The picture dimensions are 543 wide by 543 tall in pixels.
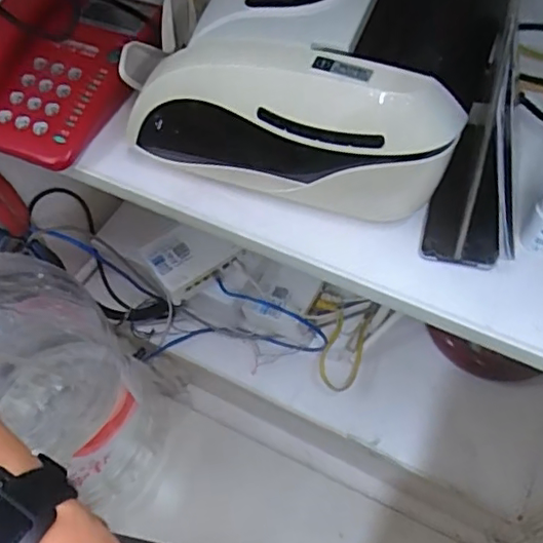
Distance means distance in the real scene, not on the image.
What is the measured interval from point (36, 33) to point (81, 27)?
0.056m

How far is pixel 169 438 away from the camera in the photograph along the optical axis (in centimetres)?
94.1

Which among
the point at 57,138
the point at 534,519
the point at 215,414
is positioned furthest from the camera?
the point at 215,414

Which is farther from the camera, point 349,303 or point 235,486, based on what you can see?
point 235,486

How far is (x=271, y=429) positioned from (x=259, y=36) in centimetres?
62.2

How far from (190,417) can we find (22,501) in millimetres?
694

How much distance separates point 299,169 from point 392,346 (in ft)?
1.301

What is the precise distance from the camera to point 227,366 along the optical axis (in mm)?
836

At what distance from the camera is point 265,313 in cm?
81.3

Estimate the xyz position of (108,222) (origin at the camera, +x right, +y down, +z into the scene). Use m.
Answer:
(-0.242, -0.073, 0.887)

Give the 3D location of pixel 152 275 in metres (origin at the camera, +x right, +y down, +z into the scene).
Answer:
(-0.158, 0.005, 0.798)

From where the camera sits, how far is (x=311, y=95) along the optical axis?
394 millimetres

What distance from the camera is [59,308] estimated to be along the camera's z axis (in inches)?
29.93

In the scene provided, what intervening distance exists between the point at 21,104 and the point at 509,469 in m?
0.706

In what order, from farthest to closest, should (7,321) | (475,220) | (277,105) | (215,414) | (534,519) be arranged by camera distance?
(215,414) > (7,321) > (534,519) > (475,220) > (277,105)

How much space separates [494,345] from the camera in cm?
44.6

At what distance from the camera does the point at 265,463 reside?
910 millimetres

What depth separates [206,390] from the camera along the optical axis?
3.009ft

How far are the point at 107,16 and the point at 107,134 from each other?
0.124 m

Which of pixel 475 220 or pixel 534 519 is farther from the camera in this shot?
pixel 534 519

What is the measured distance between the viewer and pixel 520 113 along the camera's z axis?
511 millimetres

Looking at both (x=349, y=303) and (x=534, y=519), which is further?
(x=349, y=303)

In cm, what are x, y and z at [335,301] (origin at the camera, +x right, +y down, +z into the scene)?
(8.5, 4.0, 81.2)
